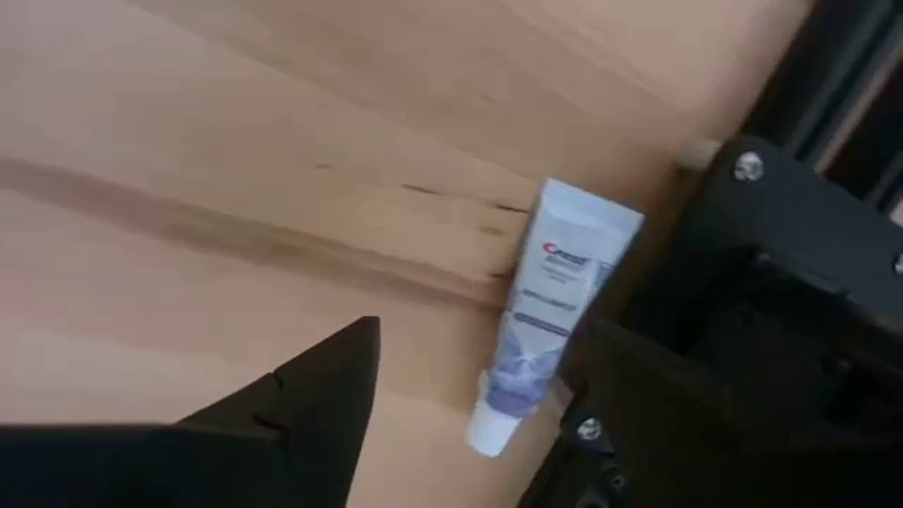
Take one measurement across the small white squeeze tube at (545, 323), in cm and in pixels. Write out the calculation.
True span ≈ 10.5 cm
Edges: (494, 455), (595, 195)
Span in pixels = √((595 - 494)² + (455 - 195)²) = 279 px
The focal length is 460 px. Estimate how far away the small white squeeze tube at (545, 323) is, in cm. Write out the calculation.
Depth = focal length × true span / span in pixels = 460 × 10.5 / 279 = 17.3 cm
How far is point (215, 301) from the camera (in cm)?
14.3
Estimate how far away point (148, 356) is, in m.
0.144
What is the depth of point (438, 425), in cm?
18.5
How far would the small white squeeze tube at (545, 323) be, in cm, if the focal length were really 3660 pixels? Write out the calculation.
Depth = focal length × true span / span in pixels = 3660 × 10.5 / 279 = 137.7 cm
